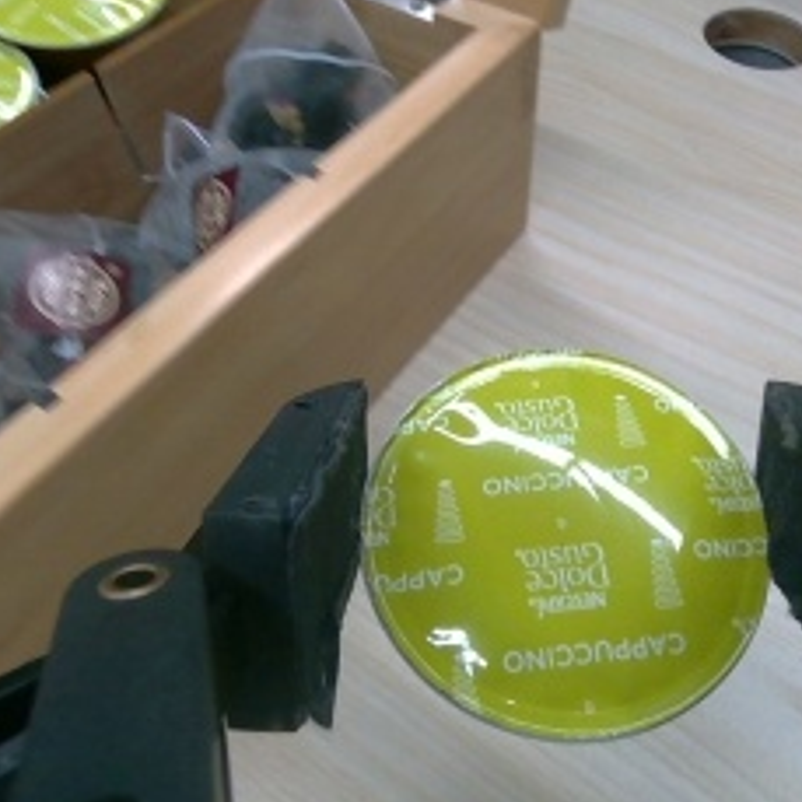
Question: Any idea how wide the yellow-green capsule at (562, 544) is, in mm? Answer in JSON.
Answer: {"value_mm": 46}

